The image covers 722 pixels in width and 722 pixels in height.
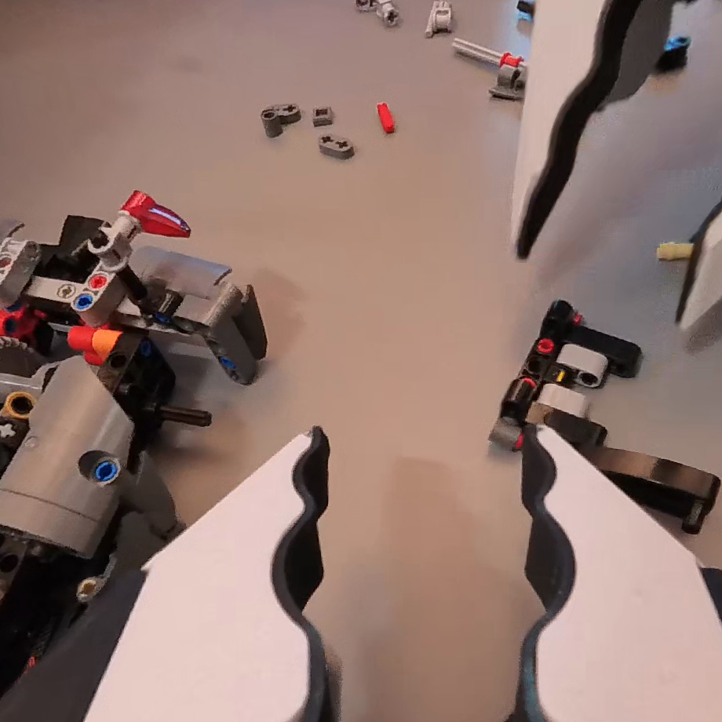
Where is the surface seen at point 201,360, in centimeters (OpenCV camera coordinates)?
(-5.3, 0.4, 22.9)

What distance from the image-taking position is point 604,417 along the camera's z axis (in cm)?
18.9

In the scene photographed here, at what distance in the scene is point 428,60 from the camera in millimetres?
317

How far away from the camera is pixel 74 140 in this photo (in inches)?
12.55

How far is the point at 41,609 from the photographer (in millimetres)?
167

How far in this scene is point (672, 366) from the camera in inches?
7.73

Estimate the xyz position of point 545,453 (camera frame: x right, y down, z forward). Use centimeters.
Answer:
(3.6, 1.8, 11.6)

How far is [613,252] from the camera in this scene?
0.23 m

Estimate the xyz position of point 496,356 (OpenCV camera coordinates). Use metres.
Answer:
(0.046, 0.001, 0.210)

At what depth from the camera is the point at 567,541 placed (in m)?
0.09

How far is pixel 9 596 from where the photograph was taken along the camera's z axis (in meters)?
0.16

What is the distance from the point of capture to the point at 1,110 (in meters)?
0.34
